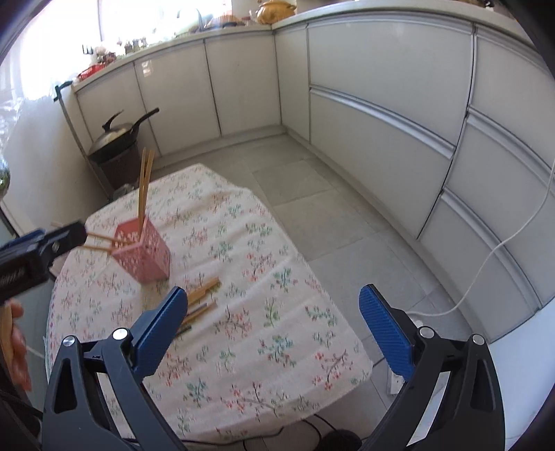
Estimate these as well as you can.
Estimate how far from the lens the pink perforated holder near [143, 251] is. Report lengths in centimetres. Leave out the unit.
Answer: 28.6
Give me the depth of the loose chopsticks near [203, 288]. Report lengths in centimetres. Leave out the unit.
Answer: 32.6
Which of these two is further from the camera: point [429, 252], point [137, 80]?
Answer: point [137, 80]
